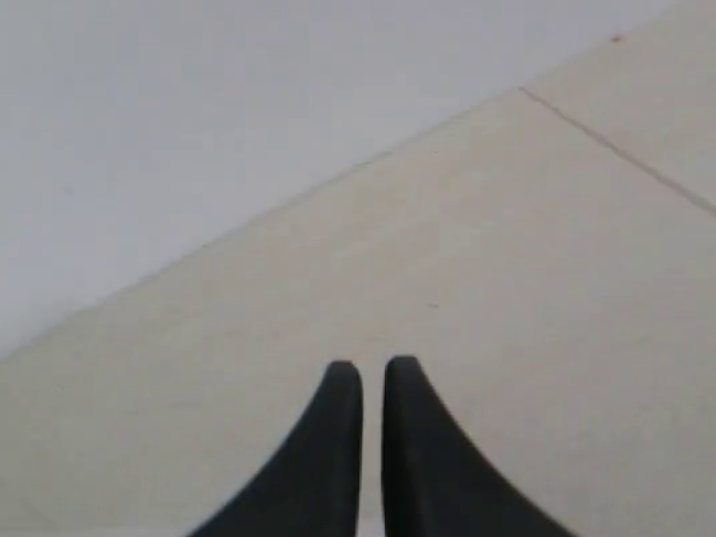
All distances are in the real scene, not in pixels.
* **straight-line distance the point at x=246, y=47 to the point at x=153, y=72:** 0.063 metres
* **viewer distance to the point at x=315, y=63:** 0.471 metres
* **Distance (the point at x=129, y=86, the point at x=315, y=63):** 0.131 metres
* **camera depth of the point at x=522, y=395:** 0.401 metres
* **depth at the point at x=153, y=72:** 0.418 metres
